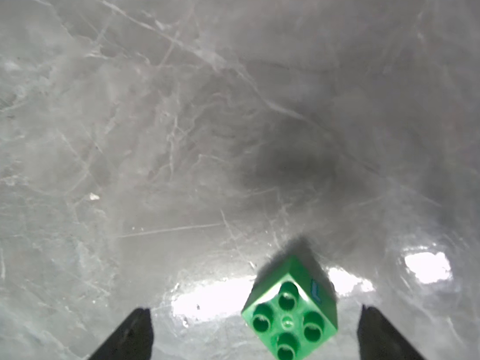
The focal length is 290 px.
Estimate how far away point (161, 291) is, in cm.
16.6
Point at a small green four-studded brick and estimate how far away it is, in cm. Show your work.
Position in the image: (290, 312)
Endpoints: (260, 337), (322, 286)
Span in the image = sqrt((322 - 260)^2 + (337 - 286)^2) = 80 px
Physical span ≈ 3.6 cm
Distance from the camera = focal length * physical span / span in the image = 290 * 3.6 / 80 = 13.1 cm
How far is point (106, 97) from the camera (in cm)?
16.5
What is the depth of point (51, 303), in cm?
18.7
